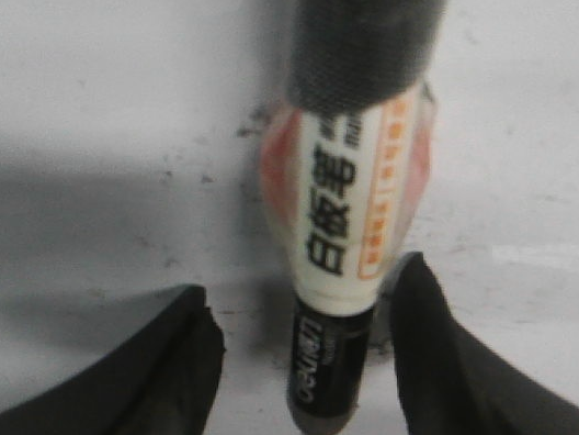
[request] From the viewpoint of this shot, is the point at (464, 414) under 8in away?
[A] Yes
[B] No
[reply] [A]
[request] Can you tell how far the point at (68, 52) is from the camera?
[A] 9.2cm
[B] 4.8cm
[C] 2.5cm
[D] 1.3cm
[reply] [A]
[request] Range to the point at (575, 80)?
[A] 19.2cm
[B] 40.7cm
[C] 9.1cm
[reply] [C]
